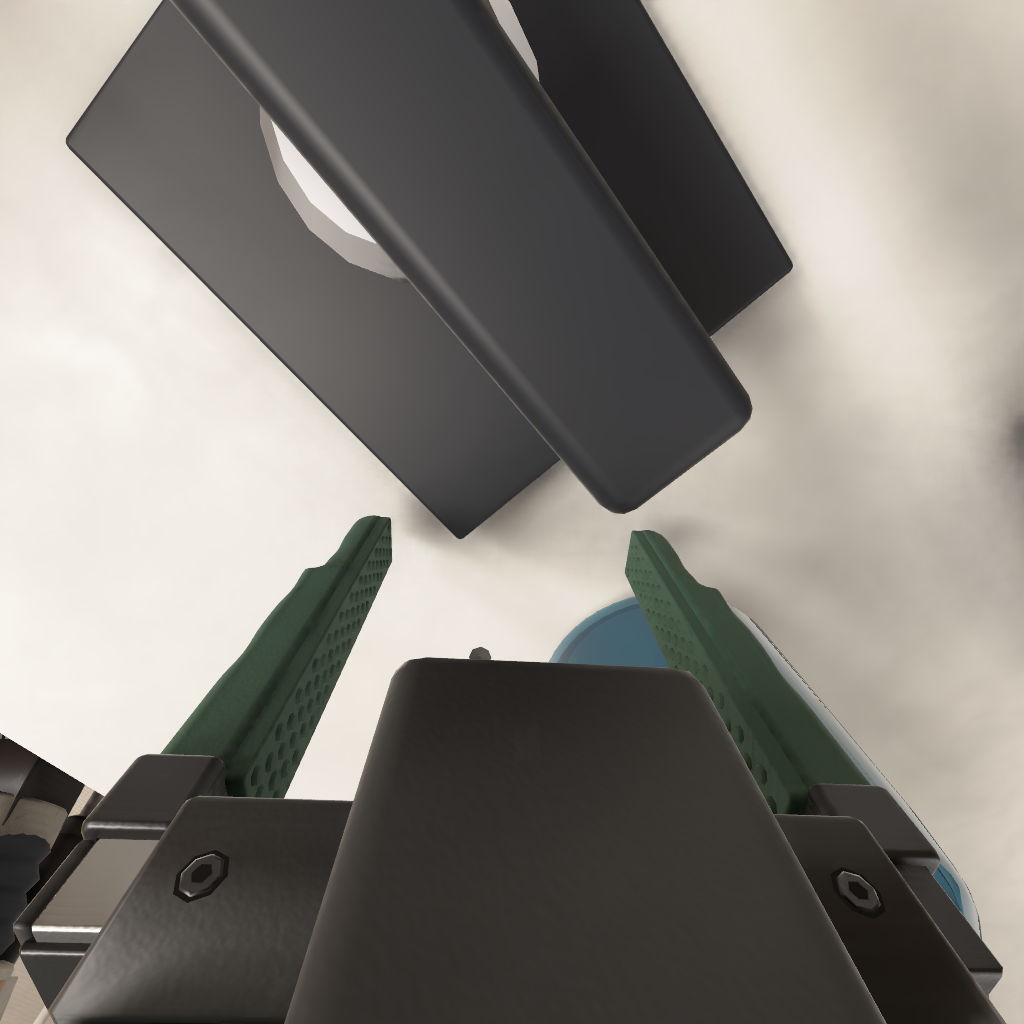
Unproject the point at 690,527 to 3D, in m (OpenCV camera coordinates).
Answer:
(0.068, 0.006, 0.186)

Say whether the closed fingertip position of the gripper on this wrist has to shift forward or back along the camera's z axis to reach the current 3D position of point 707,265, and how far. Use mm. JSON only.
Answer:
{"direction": "back", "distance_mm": 31}

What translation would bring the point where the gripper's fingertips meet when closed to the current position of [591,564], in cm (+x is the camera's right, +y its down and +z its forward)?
(3.1, 0.9, 2.3)

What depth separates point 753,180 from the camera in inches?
5.74

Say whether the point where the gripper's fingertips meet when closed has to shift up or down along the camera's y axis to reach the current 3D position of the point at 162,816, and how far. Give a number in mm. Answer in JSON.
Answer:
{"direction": "down", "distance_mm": 27}

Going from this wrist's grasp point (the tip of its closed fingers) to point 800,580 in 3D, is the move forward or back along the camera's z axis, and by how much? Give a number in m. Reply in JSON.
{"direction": "forward", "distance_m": 0.027}

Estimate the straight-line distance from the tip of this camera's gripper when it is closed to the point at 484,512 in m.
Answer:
0.015

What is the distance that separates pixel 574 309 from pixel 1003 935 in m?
0.441

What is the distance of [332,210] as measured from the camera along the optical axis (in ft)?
0.245

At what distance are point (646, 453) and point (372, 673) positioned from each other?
7.01 inches

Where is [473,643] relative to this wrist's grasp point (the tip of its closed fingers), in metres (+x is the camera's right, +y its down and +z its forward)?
(-0.016, 0.043, 0.036)

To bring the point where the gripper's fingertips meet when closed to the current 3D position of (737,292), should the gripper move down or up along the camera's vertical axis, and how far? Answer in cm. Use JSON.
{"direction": "up", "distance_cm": 7.4}

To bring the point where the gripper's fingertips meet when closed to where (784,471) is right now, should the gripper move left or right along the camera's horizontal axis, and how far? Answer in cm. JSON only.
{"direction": "right", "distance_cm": 10.0}

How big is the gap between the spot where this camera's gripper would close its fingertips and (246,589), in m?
0.109

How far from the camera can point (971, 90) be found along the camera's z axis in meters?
0.139

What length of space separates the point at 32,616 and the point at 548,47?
26.5 cm

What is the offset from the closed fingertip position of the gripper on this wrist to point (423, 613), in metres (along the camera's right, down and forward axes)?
(-0.035, 0.030, 0.030)

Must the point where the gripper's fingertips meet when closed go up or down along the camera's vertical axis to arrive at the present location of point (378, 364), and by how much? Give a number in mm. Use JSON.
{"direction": "up", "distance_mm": 55}

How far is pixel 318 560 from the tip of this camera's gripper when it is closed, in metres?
0.077

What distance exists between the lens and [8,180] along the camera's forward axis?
143 millimetres
